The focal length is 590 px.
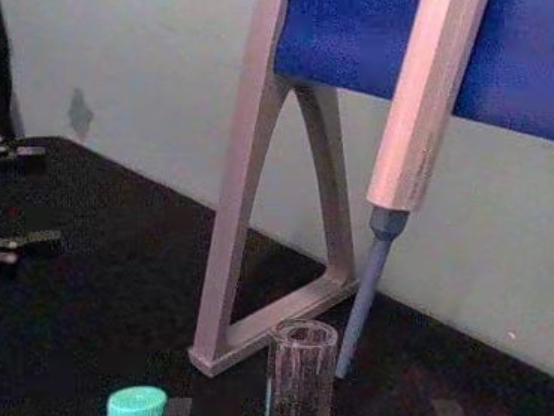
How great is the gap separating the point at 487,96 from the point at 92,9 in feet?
1.893

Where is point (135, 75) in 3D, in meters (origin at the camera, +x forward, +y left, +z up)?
(0.689, 0.163, 0.153)

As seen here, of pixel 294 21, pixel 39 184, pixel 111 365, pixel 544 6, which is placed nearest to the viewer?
pixel 544 6

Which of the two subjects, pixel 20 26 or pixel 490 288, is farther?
pixel 20 26

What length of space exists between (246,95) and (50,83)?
59.2 centimetres

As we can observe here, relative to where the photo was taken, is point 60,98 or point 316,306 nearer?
point 316,306

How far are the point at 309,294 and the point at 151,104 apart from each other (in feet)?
1.076

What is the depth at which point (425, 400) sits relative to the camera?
387 mm

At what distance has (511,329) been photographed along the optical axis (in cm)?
43.0

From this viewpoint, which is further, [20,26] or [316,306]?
[20,26]

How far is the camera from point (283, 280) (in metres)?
0.517

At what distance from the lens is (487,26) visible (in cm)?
26.1

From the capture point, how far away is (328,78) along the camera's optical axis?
32.4cm

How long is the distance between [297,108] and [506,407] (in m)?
0.294

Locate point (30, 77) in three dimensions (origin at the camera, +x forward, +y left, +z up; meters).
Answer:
(0.889, 0.367, 0.195)

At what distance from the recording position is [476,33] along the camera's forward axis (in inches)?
10.07

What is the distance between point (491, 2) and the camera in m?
0.259

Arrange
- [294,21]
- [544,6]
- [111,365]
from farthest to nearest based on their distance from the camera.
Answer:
[111,365] > [294,21] > [544,6]

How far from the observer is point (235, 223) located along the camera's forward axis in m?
0.358

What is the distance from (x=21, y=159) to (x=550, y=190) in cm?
34.5

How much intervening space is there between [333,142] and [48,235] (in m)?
0.197

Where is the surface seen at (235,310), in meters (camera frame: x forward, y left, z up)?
(0.480, 0.034, -0.084)

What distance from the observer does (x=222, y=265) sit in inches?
14.90
